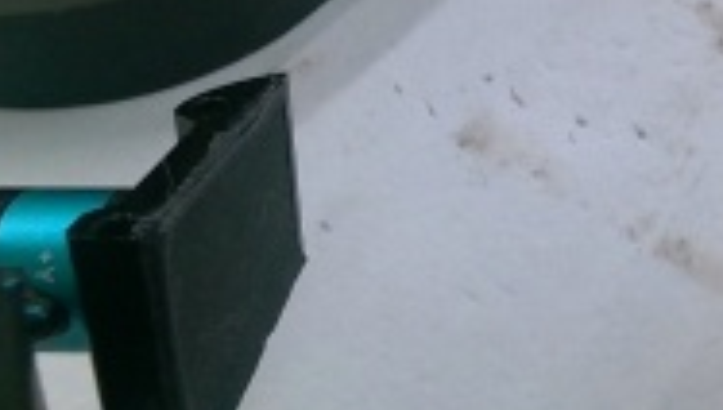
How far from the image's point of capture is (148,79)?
0.203m

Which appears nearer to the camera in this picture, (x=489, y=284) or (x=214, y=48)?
(x=489, y=284)

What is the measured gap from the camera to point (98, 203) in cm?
8.5

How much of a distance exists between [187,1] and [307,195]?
0.050 meters

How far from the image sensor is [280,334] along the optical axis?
17.0 cm

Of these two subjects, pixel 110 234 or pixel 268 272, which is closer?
pixel 110 234

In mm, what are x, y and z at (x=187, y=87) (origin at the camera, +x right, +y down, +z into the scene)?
(-41, -29, 208)

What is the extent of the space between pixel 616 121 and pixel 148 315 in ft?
0.463

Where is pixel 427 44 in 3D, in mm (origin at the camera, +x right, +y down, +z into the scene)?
(17, -40, 210)

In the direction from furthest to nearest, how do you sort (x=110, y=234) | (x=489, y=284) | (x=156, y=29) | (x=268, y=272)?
(x=156, y=29)
(x=489, y=284)
(x=268, y=272)
(x=110, y=234)

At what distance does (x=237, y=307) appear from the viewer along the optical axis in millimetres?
94

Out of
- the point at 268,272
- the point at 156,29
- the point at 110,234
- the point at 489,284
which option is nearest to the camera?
the point at 110,234

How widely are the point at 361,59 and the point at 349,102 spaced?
0.014 meters

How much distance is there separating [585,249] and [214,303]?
106 millimetres

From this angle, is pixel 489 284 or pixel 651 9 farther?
pixel 651 9

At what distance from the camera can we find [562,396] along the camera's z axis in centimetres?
15.7

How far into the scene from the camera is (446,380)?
0.162m

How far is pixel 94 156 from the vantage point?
0.198 m

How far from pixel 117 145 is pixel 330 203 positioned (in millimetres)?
51

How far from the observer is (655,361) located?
159mm

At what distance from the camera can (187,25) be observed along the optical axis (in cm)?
19.5

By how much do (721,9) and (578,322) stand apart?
102 millimetres

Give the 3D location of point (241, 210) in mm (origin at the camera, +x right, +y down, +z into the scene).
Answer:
(-12, 0, 95)
